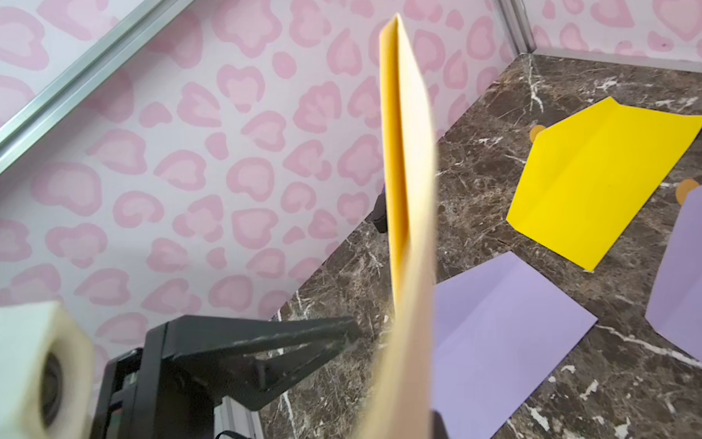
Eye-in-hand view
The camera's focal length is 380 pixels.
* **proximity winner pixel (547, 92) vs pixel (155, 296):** Pixel (547, 92)
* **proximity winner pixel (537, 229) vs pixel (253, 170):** Pixel (537, 229)
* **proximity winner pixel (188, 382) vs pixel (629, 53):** Pixel (188, 382)
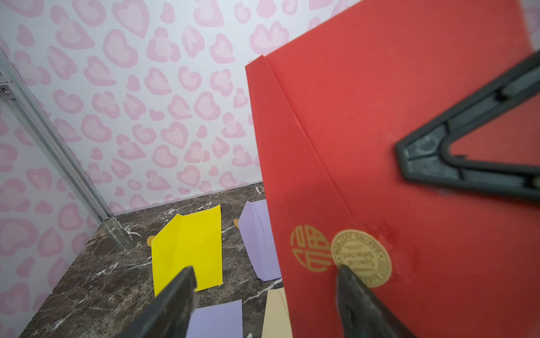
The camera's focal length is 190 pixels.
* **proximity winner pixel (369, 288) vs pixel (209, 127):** Pixel (369, 288)
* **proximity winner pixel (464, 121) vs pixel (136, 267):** Pixel (464, 121)
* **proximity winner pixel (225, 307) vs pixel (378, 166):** Pixel (378, 166)
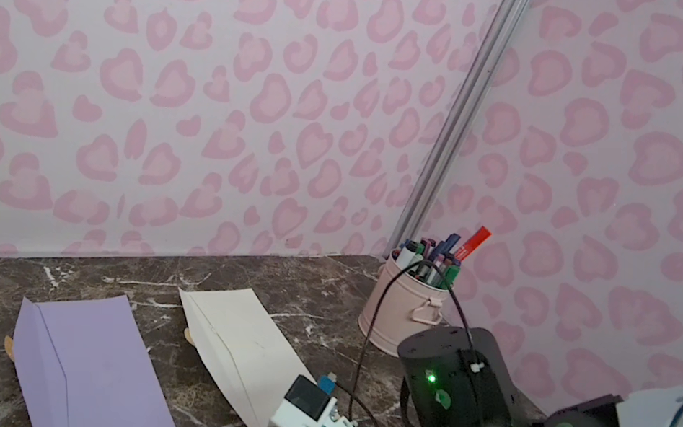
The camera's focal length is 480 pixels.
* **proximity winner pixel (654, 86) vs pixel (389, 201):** Pixel (654, 86)
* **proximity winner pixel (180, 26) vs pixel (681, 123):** Pixel (180, 26)
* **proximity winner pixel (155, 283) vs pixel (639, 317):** Pixel (155, 283)
